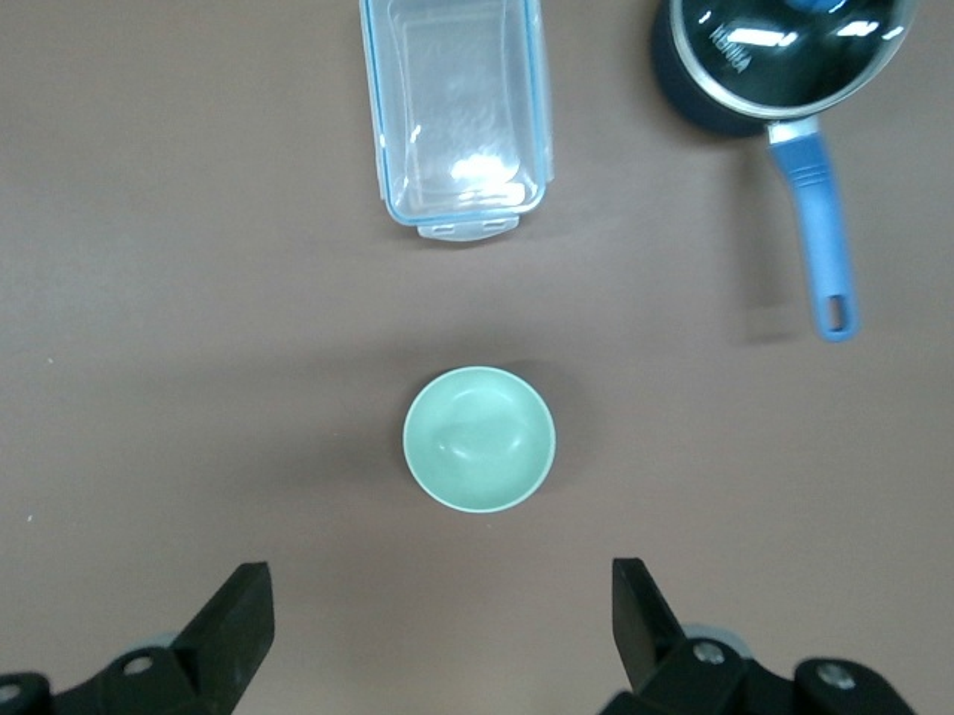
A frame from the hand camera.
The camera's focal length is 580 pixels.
**Q: lateral offset of the green bowl seen at (477, 441) from the end effector's fingertips. Report lengths in centimetres. A rough figure will do. Reply in plain English.**
Maybe 1 centimeter to the right.

**What is the remaining forward travel for the fingers to reach the green bowl seen at (477, 441) in centimetres? A rough figure will do. Reply in plain English.**
39 centimeters ahead.

